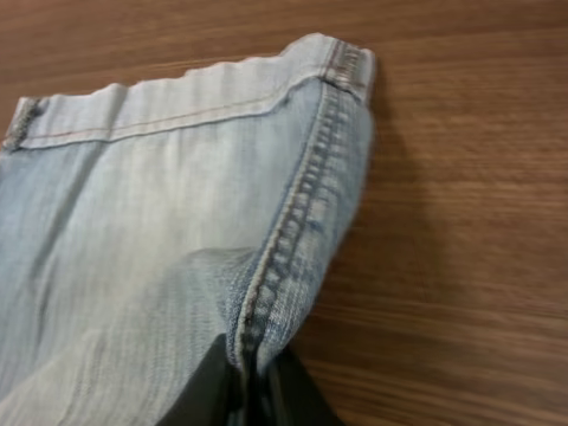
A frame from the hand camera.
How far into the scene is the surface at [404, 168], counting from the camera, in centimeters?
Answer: 14.6 centimeters
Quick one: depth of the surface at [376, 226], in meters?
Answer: 0.141 meters
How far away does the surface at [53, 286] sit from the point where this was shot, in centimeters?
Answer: 15.9 centimeters
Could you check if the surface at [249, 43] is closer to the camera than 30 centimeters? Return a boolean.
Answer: true
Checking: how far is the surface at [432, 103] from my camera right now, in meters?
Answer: 0.154 meters
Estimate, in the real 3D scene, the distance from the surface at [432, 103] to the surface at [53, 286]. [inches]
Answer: 6.9 inches
